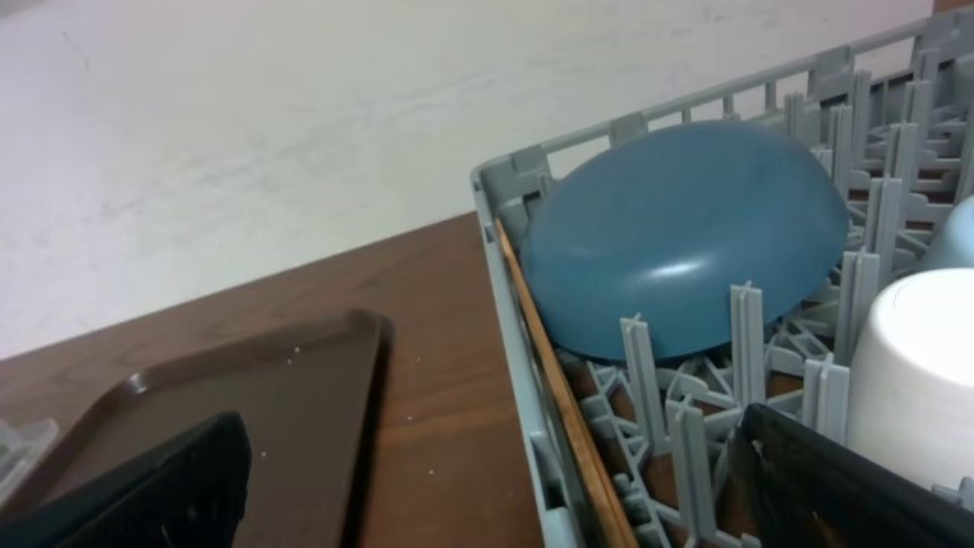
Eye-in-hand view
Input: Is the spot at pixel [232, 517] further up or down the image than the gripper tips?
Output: In the image, the spot at pixel [232, 517] appears further down.
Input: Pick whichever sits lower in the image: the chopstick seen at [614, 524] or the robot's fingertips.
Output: In the image, the chopstick seen at [614, 524] appears lower than the robot's fingertips.
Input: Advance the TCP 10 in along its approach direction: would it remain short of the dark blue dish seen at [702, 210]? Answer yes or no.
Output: no
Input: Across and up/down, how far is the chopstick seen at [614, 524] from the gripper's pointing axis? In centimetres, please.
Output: Shift 4.7 cm right and 8.5 cm down.
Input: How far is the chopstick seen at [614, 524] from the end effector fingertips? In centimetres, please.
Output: About 11.0 cm straight-line.
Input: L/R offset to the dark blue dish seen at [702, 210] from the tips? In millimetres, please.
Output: My estimate is 115 mm right.
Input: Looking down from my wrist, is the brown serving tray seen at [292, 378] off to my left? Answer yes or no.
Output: yes
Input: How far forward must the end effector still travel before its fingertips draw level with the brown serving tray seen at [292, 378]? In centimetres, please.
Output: 27.9 cm or so.
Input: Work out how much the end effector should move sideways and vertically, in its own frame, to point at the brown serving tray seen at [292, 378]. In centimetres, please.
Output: It's 16.7 cm left and 19.1 cm down.
